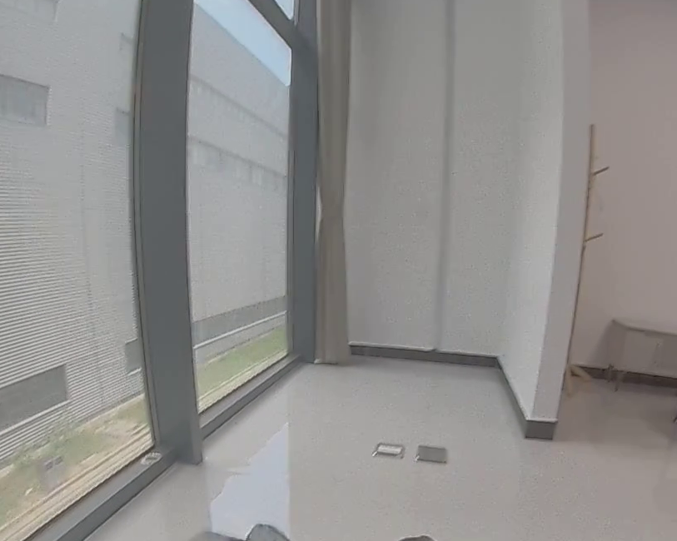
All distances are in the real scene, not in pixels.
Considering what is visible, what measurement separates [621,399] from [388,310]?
160.5 cm

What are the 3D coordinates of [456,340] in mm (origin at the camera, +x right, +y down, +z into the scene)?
(810, 459, 2872)

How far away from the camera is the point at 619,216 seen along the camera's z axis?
2.492 metres

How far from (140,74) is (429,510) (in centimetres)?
167.4

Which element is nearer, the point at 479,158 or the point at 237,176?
the point at 237,176

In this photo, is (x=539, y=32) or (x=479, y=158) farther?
(x=479, y=158)

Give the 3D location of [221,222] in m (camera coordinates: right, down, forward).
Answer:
(-0.522, -0.229, 1.973)

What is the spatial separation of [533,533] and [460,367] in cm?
182.6

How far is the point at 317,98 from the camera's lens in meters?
2.743

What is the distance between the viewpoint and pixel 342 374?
8.597ft

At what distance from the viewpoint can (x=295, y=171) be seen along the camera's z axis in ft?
9.115

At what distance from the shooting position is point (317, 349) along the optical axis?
110.80 inches

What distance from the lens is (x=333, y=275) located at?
2.813 meters

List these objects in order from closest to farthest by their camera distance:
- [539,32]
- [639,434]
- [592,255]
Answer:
[639,434] < [539,32] < [592,255]

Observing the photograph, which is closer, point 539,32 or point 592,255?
point 539,32

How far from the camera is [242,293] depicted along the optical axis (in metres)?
2.170

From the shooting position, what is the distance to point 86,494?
3.516ft

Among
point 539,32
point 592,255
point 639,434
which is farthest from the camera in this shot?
point 592,255

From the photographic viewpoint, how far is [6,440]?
85.3cm

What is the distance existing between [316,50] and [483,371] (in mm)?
2319

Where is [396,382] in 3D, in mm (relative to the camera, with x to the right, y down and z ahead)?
(342, 642, 2441)

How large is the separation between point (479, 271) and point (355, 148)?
3.790ft

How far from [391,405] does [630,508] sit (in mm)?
1203
